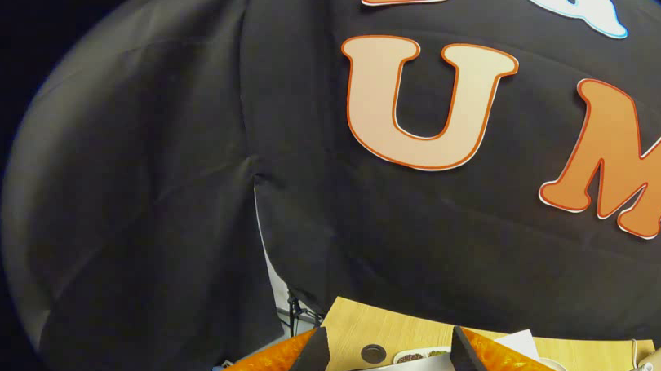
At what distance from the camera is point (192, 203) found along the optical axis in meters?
0.544

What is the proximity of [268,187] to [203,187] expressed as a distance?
175 millimetres

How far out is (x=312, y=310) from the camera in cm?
92.1

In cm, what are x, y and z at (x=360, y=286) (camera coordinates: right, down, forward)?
(8.2, 34.8, 73.6)

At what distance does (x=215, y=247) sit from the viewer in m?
0.622

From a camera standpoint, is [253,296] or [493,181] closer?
[493,181]

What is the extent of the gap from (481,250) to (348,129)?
0.404 metres

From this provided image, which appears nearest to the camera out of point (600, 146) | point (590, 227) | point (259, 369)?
point (259, 369)

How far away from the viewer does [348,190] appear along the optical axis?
1.912ft

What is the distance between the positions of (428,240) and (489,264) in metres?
0.158

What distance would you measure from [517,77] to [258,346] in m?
1.293

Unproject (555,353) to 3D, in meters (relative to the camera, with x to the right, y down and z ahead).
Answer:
(0.537, 0.459, 0.324)

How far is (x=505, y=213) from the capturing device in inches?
16.17

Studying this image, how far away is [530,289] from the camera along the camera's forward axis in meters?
0.434

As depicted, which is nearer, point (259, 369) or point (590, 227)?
point (259, 369)

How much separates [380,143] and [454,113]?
15.5 centimetres

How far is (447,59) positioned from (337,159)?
1.054ft

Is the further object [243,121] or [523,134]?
[243,121]

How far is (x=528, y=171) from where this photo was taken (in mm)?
358

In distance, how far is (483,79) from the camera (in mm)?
337

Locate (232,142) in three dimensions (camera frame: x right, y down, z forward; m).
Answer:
(-0.248, -0.128, 0.613)

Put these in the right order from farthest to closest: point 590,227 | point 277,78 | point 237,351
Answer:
point 237,351
point 277,78
point 590,227

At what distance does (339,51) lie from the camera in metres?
0.443
